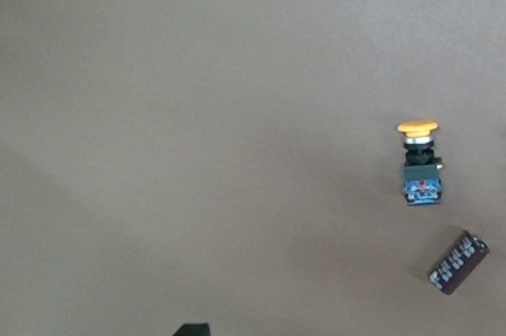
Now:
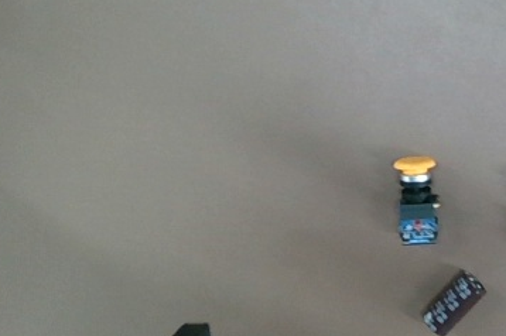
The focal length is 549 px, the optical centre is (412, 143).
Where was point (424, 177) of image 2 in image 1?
[427, 138]
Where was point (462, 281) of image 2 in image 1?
[467, 240]
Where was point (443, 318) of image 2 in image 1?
[448, 276]
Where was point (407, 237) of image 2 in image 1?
[412, 198]
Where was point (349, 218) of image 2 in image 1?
[356, 181]
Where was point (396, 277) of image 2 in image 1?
[402, 238]
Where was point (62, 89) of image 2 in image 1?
[79, 63]
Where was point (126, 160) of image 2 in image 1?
[141, 130]
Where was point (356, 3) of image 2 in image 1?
out of view
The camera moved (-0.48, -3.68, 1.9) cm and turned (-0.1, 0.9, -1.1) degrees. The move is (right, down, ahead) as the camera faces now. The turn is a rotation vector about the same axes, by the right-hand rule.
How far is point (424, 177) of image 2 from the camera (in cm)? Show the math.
Same point in image 1: (427, 138)
Lens distortion: small
With the camera's turn undone = (427, 138) rotated by (0.1, -0.9, 1.1) degrees = (418, 137)
Parallax in y = 137 − 177 = -40 px
Pixels from centre = 137 − 143 = -6 px
Depth = (focal length × move down − pixels from centre × move ahead) ÷ parallax = (549 × (-3.68) − (-6) × 1.9) ÷ (-40) = (-2020.32 − (-11.4)) ÷ (-40) = -2008.92 ÷ (-40) = 50.2 cm
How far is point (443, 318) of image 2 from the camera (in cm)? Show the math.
Same point in image 1: (448, 276)
Lens distortion: small
With the camera's turn undone = (448, 276) rotated by (0.1, -0.9, 1.1) degrees = (437, 275)
Parallax in y = 275 − 318 = -43 px
Pixels from centre = 275 − 143 = 132 px
Depth = (focal length × move down − pixels from centre × move ahead) ÷ parallax = (549 × (-3.68) − 132 × 1.9) ÷ (-43) = (-2020.32 − 250.8) ÷ (-43) = -2271.12 ÷ (-43) = 52.8 cm
